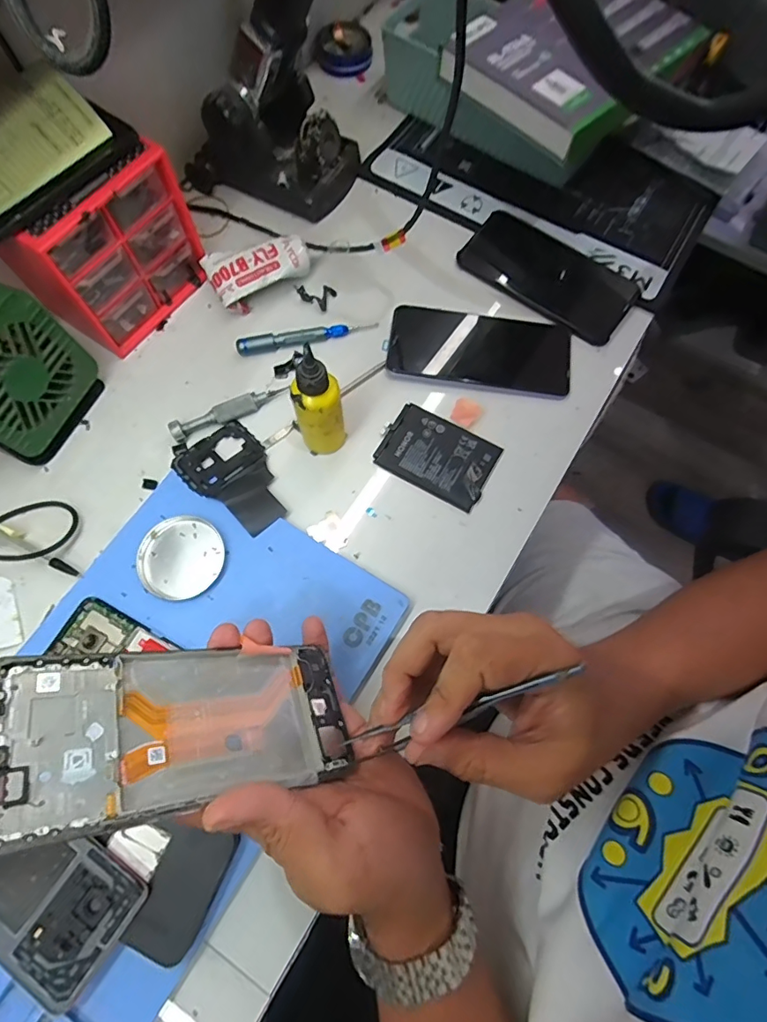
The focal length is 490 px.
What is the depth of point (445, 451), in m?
0.413
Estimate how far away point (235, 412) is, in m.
0.412
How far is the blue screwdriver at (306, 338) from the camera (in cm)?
45.1
